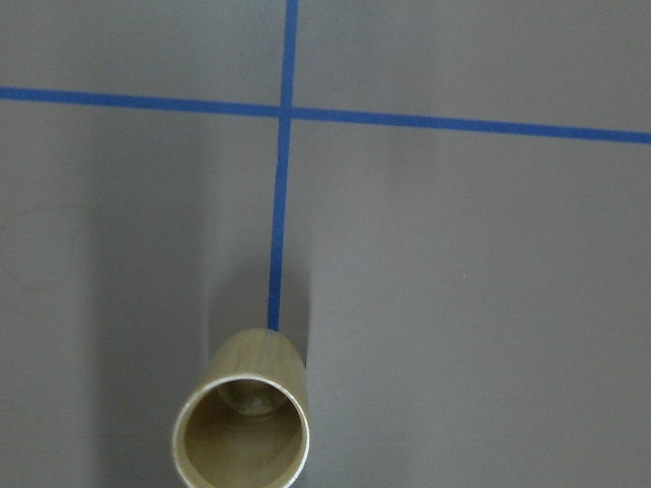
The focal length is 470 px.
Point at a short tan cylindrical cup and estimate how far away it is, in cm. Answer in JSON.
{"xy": [238, 427], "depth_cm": 37.3}
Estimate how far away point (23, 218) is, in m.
0.386
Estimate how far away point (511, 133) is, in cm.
41.0
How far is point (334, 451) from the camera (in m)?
0.411
